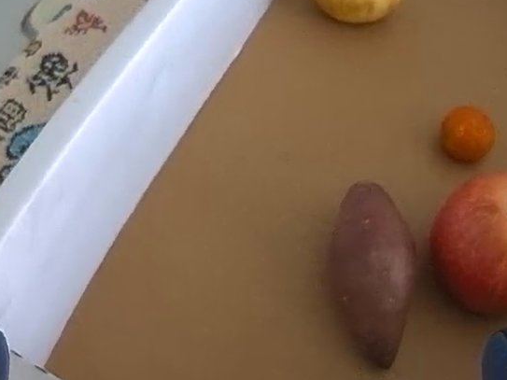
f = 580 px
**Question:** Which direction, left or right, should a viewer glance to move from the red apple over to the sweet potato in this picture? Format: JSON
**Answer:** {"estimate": "left"}

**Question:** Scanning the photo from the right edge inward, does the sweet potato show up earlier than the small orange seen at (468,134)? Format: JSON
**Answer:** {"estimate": "no"}

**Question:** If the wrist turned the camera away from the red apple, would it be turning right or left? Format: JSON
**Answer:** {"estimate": "left"}

